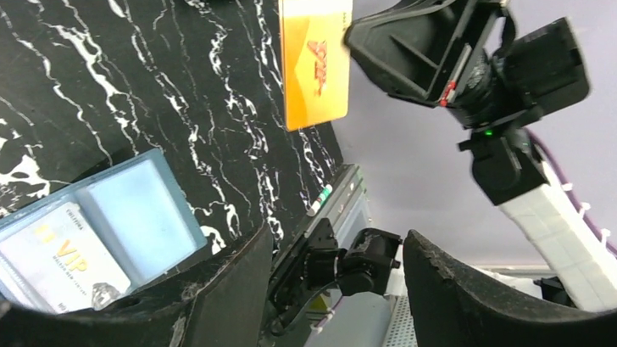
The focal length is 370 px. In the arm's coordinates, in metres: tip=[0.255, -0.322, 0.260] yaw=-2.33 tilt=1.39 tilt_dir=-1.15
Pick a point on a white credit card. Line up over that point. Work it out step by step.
White credit card: at (55, 252)
Going straight down, the gripper lands at: (24, 252)
Gap right in the image ≈ 0.018 m
Gap up in the image ≈ 0.002 m
Image right, in the arm's axes = (cos(yaw), sin(yaw)) = (cos(-2.33), sin(-2.33)) = (-0.688, -0.725)
Image up, in the arm's axes = (-sin(yaw), cos(yaw)) = (0.725, -0.688)
Move = gap right × image right + gap up × image up = 0.018 × (-0.688, -0.725) + 0.002 × (0.725, -0.688) = (-0.011, -0.014) m
New position = tip + move = (0.255, -0.322) + (-0.011, -0.014) = (0.244, -0.336) m
Length of the move = √((-0.011)² + (-0.014)²) = 0.018 m
Lined up before moving (within 0.02 m)? 0.018 < 0.02, so yes
